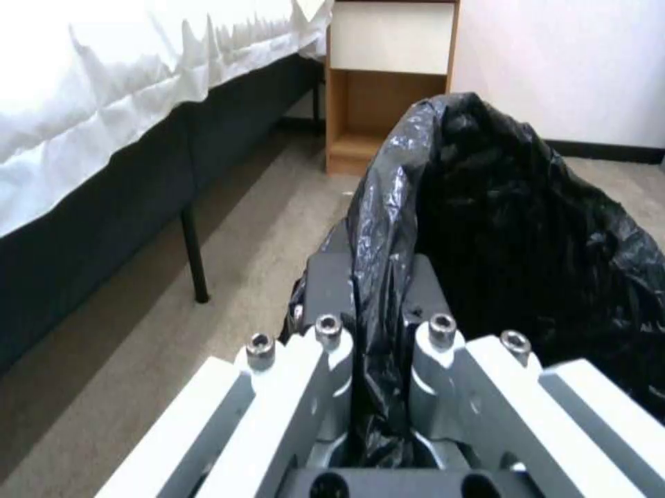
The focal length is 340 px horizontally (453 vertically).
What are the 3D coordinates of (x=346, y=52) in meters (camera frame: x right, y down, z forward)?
(0.050, -0.461, 1.061)

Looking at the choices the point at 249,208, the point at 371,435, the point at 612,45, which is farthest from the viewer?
the point at 612,45

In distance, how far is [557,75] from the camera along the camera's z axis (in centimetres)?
126.5

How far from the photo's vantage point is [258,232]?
3.103 feet

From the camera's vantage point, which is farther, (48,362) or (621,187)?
(621,187)

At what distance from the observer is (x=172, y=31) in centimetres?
43.6

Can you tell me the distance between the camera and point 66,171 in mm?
312

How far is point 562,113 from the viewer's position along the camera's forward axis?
1.306 metres

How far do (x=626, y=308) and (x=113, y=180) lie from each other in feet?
1.743

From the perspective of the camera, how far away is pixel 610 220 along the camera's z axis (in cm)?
19.8

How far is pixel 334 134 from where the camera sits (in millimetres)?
1240

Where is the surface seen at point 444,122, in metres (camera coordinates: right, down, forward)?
(0.050, -0.042, 0.148)

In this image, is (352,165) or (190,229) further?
(352,165)

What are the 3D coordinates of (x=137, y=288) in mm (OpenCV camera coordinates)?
(-437, 68, 762)

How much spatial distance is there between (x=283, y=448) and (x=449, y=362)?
0.042m

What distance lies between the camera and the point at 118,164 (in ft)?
1.470

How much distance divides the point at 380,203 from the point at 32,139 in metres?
0.316

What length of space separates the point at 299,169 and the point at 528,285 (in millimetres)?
1094

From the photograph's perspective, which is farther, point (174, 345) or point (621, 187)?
point (621, 187)

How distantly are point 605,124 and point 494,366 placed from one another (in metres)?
1.621

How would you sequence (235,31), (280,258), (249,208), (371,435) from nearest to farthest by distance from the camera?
(371,435) < (235,31) < (280,258) < (249,208)

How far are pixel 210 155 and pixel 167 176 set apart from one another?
0.451 ft

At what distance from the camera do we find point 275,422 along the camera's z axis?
6.5 cm
